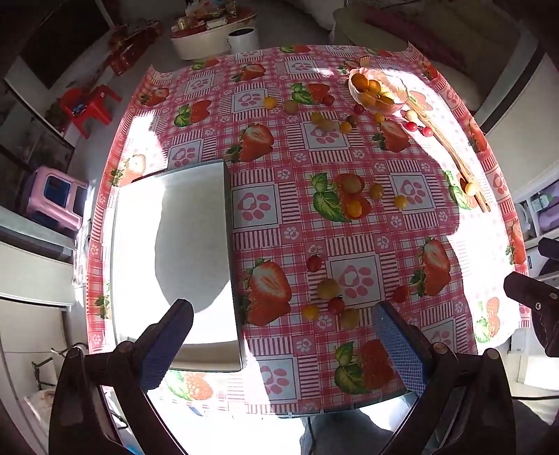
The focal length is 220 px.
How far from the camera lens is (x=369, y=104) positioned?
31.3cm

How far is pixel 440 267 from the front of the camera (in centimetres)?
26.2

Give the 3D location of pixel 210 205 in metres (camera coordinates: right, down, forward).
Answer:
(-0.106, -0.049, 0.307)

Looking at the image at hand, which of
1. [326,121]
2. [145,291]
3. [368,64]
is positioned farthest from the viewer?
[368,64]

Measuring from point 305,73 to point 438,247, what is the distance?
45.0cm

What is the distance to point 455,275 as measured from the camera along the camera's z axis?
0.256 m

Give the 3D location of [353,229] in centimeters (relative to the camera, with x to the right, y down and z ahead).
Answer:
(9.9, -1.3, 28.8)

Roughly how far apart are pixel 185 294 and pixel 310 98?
16.19 inches

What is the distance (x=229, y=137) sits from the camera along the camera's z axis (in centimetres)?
34.6

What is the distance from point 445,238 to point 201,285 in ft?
1.236

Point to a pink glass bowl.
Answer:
[378,90]

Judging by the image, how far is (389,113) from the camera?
320mm

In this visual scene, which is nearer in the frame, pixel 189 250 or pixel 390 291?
pixel 390 291

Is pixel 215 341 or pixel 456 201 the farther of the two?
pixel 456 201

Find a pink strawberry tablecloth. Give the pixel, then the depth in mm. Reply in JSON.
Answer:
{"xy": [280, 224], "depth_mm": 297}

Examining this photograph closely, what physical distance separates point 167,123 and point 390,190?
0.460m

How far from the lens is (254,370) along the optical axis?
0.248 metres

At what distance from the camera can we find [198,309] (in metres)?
0.268

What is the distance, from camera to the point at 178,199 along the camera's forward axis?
31.4 centimetres

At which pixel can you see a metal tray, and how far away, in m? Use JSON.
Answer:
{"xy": [175, 251], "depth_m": 0.291}
